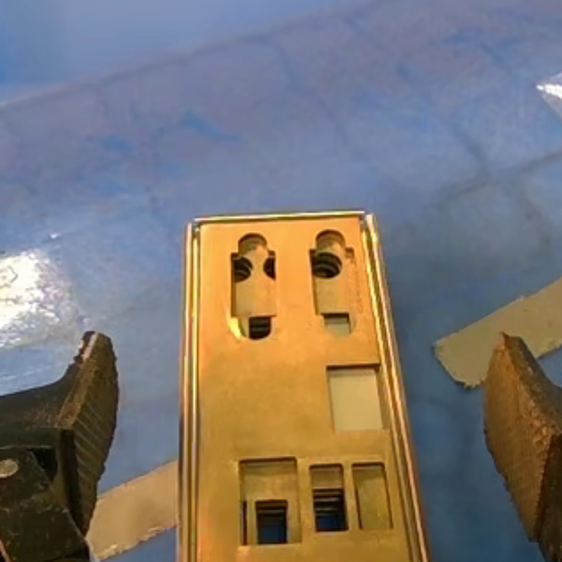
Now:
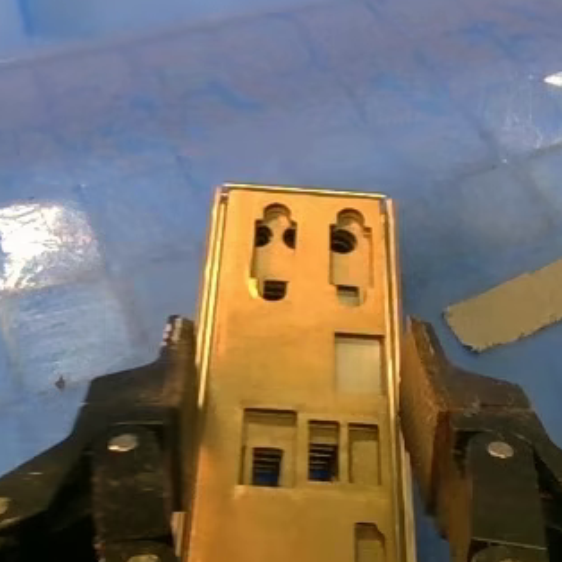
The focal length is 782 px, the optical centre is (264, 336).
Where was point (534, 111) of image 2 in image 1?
[526, 120]
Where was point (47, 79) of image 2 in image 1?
[18, 126]
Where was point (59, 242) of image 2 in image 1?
[30, 298]
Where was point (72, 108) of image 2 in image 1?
[43, 154]
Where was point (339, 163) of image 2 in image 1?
[320, 191]
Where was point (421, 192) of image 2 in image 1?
[407, 216]
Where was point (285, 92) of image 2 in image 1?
[262, 120]
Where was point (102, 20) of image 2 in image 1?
[72, 61]
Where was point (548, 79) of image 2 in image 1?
[540, 84]
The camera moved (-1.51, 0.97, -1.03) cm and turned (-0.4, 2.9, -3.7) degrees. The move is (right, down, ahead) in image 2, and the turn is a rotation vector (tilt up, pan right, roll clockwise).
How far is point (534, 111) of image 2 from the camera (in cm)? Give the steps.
Same point in image 1: (526, 120)
Lens distortion: small
Corrected for the turn = (526, 120) rotated by (0.4, -2.9, 3.7) degrees = (496, 133)
Shift in x = 496 - 534 = -38 px
Pixels from centre = 496 - 264 = 232 px
Depth = (focal length * move right - pixels from centre * move ahead) / shift = (782 * (-1.51) - 232 * (-1.03)) / (-38) = (-1180.82 - (-238.96)) / (-38) = -941.86 / (-38) = 24.8 cm
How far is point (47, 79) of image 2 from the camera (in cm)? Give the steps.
Same point in image 1: (18, 126)
Lens distortion: small
Corrected for the turn = (18, 126) rotated by (0.4, -2.9, 3.7) degrees = (-12, 99)
Shift in x = -12 - 47 = -59 px
Pixels from centre = -12 - 264 = -276 px
Depth = (focal length * move right - pixels from centre * move ahead) / shift = (782 * (-1.51) - (-276) * (-1.03)) / (-59) = (-1180.82 - 284.28) / (-59) = -1465.1 / (-59) = 24.8 cm
